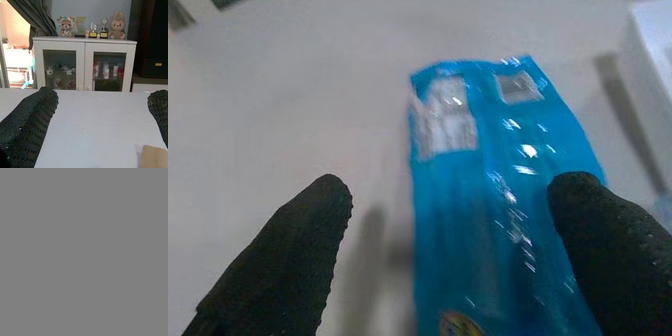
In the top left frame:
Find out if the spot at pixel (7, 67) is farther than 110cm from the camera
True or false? true
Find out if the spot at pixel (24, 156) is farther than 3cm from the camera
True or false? true
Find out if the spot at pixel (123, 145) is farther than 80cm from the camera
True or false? false
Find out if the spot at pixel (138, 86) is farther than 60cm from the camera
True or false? true
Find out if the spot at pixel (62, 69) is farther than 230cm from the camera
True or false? false
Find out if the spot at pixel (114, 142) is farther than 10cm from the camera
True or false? true
